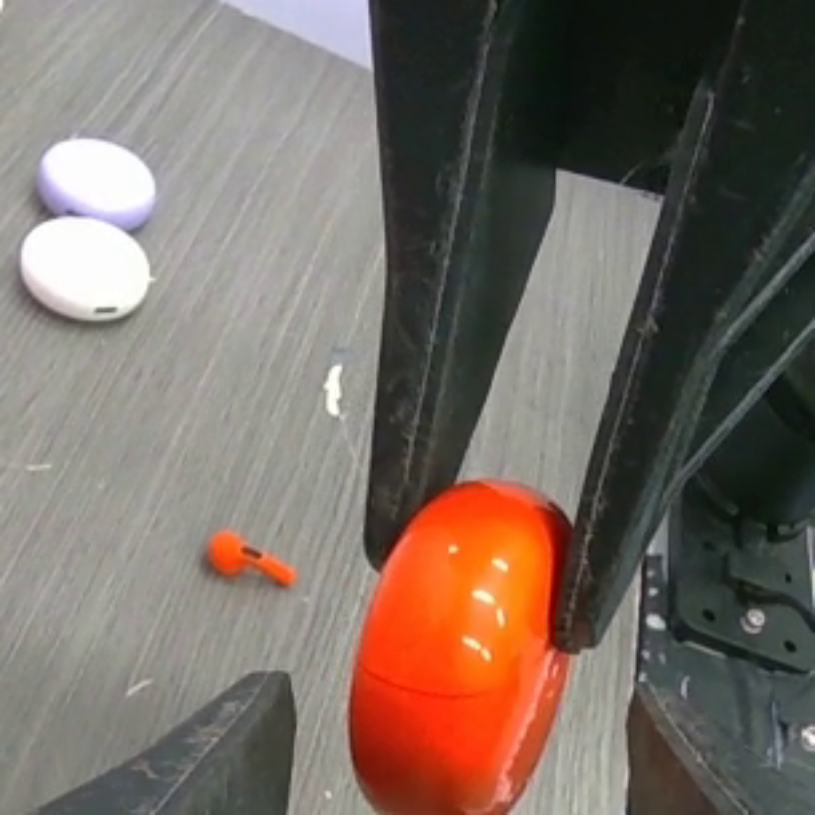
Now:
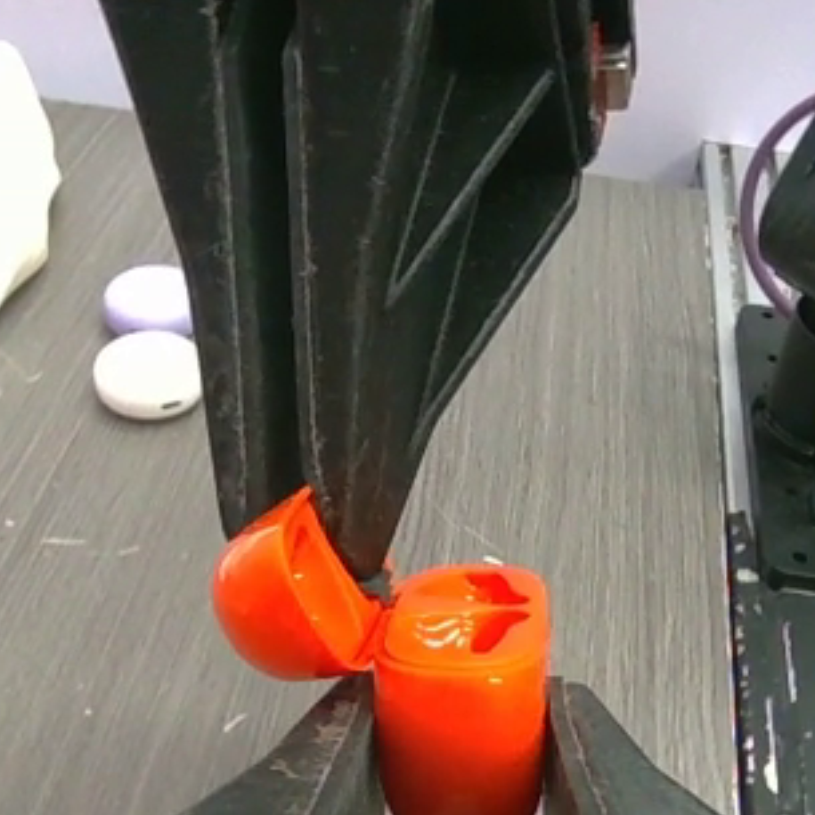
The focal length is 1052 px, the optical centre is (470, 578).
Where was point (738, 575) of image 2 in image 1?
[648, 620]
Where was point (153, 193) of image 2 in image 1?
[103, 49]
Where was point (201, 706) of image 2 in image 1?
[104, 662]
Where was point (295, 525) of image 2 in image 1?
moved
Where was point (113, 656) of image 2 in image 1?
[11, 586]
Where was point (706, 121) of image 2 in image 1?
hidden
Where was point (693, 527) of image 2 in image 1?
hidden
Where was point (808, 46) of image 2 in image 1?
hidden
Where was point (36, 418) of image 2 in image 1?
out of view
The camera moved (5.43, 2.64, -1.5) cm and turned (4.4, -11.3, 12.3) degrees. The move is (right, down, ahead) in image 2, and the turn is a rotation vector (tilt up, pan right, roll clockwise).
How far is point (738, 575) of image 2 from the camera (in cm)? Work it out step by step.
In image 1: (648, 620)
Lens distortion: small
Corrected for the turn = (648, 620) rotated by (-4.4, 11.3, -12.3) degrees = (886, 641)
Shift in x = 886 − 738 = 148 px
Pixels from centre = 886 − 470 = 416 px
Depth = (focal length × move right − pixels from centre × move ahead) ÷ shift = (1052 × 5.43 − 416 × (-1.5)) ÷ 148 = (5712.36 − (-624)) ÷ 148 = 6336.36 ÷ 148 = 42.8 cm
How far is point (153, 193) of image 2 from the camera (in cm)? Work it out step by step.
In image 1: (103, 49)
Lens distortion: small
Corrected for the turn = (103, 49) rotated by (-4.4, 11.3, -12.3) degrees = (244, 232)
Shift in x = 244 − 153 = 91 px
Pixels from centre = 244 − 470 = -226 px
Depth = (focal length × move right − pixels from centre × move ahead) ÷ shift = (1052 × 5.43 − (-226) × (-1.5)) ÷ 91 = (5712.36 − 339) ÷ 91 = 5373.36 ÷ 91 = 59.0 cm
